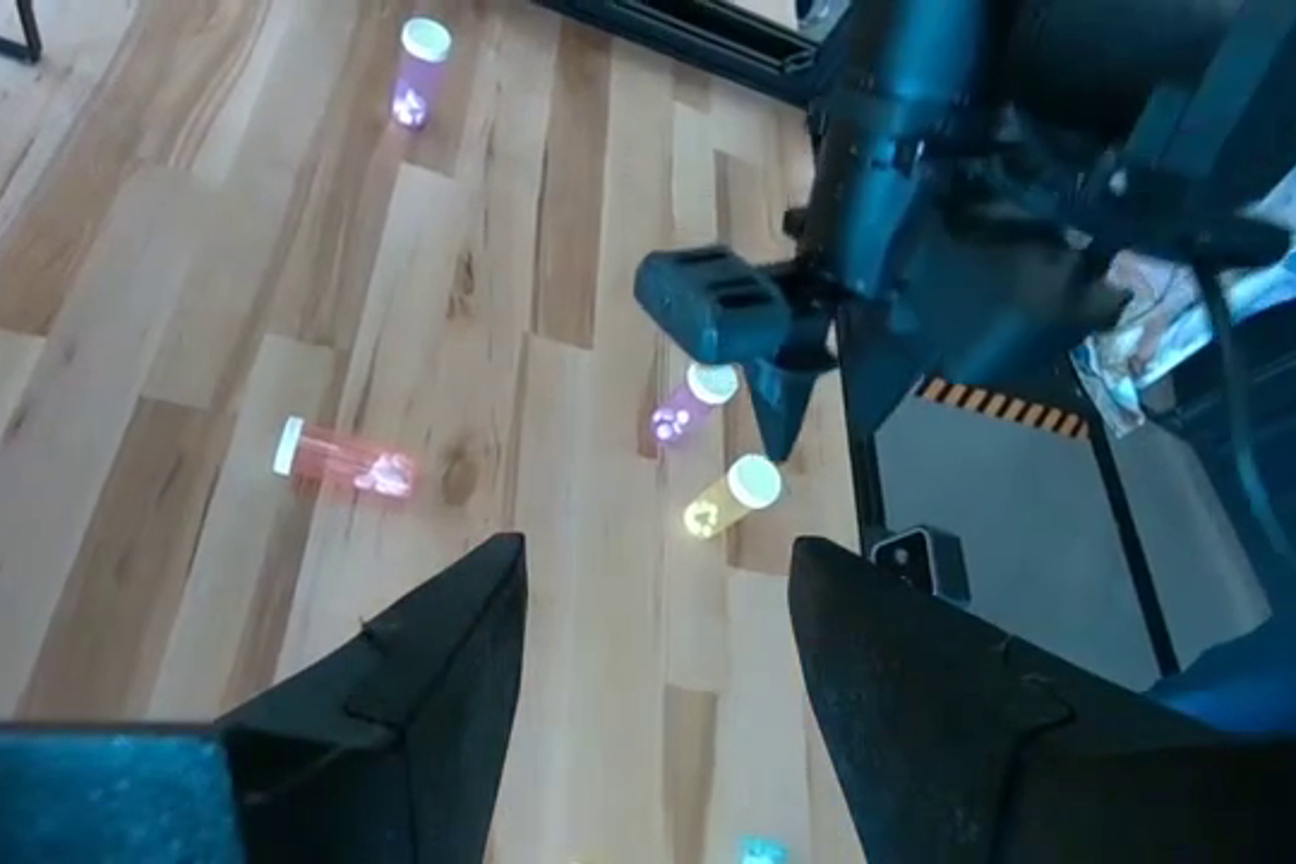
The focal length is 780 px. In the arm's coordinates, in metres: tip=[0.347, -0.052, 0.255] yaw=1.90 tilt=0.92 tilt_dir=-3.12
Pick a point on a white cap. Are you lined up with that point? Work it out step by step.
White cap: at (754, 481)
Where the gripper would land, going straight down: (397, 777)
Offset right in the picture ≈ 0.152 m
Offset up in the picture ≈ 0.137 m
Picture right, in the arm's axes = (cos(yaw), sin(yaw)) = (cos(1.90), sin(1.90)) = (-0.323, 0.946)
Picture up, in the arm's axes = (-sin(yaw), cos(yaw)) = (-0.946, -0.323)
Move = offset right × picture right + offset up × picture up = 0.152 × (-0.323, 0.946) + 0.137 × (-0.946, -0.323) = (-0.179, 0.100) m
Target = tip + move = (0.347, -0.052) + (-0.179, 0.100) = (0.168, 0.048) m
Distance to move = √((-0.179)² + 0.100²) = 0.205 m
Lined up (within 0.02 m)? 0.205 ≥ 0.02, so no
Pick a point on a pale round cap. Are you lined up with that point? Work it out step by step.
Pale round cap: at (423, 39)
Where the gripper would land, going straight down: (397, 777)
Offset right in the picture ≈ -0.045 m (measured in the arm's xy plane; from this camera angle, the point appears right of the landing spot)
Offset up in the picture ≈ 0.380 m
Picture right, in the arm's axes = (cos(yaw), sin(yaw)) = (cos(1.90), sin(1.90)) = (-0.323, 0.946)
Picture up, in the arm's axes = (-sin(yaw), cos(yaw)) = (-0.946, -0.323)
Move = offset right × picture right + offset up × picture up = -0.045 × (-0.323, 0.946) + 0.380 × (-0.946, -0.323) = (-0.345, -0.165) m
Target = tip + move = (0.347, -0.052) + (-0.345, -0.165) = (0.002, -0.217) m
Distance to move = √((-0.345)² + (-0.165)²) = 0.382 m
Lined up (within 0.02 m)? 0.382 ≥ 0.02, so no
